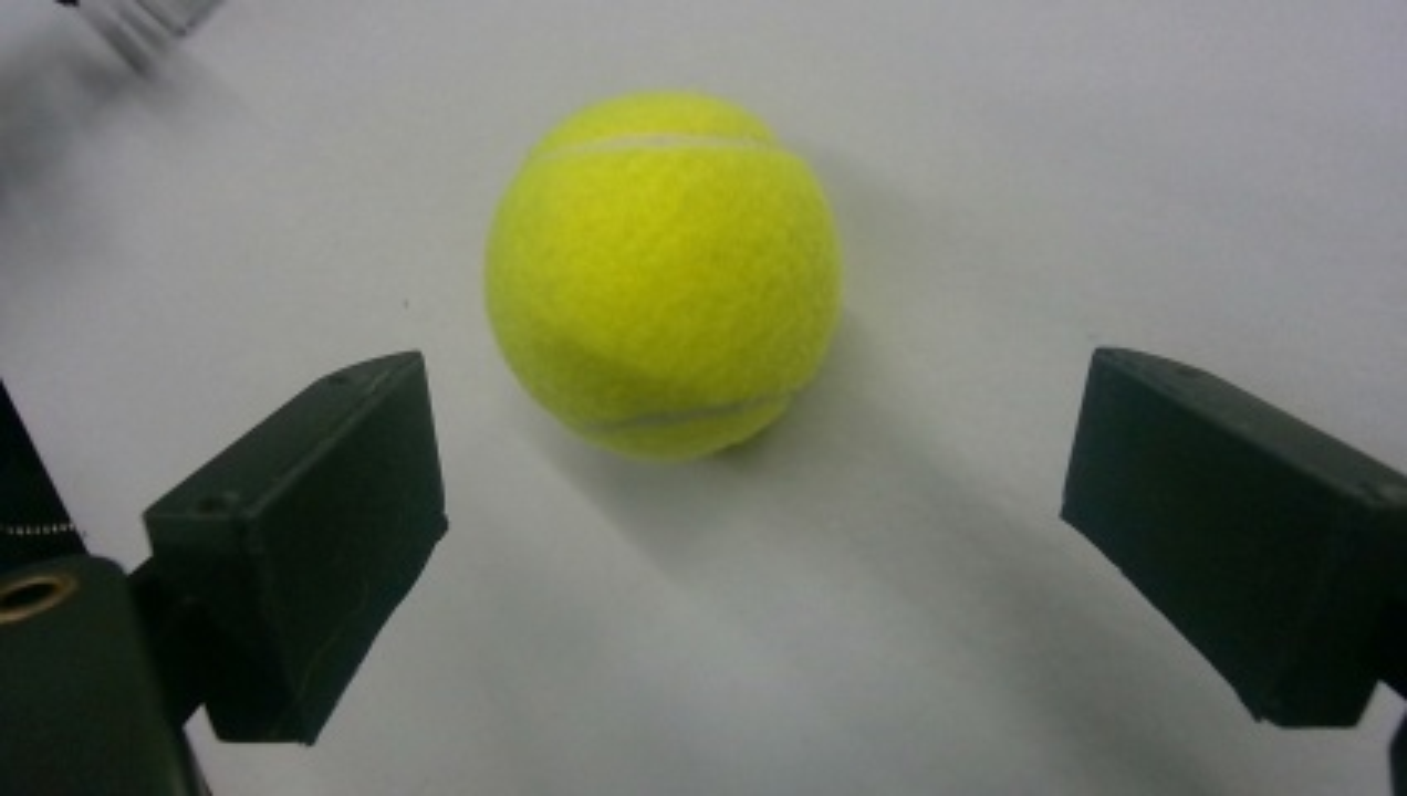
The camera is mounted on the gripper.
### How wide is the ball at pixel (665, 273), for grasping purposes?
The true width of the ball at pixel (665, 273) is 2.3in.

